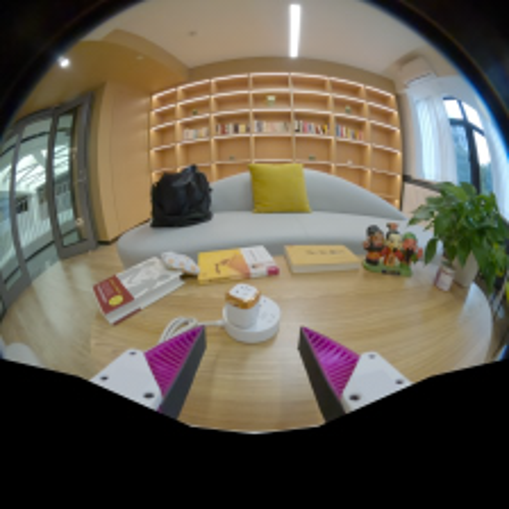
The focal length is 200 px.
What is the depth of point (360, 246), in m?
0.912
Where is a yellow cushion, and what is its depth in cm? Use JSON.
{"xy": [276, 187], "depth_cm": 128.4}
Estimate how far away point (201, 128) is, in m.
2.442
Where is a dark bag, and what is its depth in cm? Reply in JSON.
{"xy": [182, 198], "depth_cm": 100.3}
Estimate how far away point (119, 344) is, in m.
0.268
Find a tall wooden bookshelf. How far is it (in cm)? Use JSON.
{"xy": [346, 130], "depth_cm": 225.1}
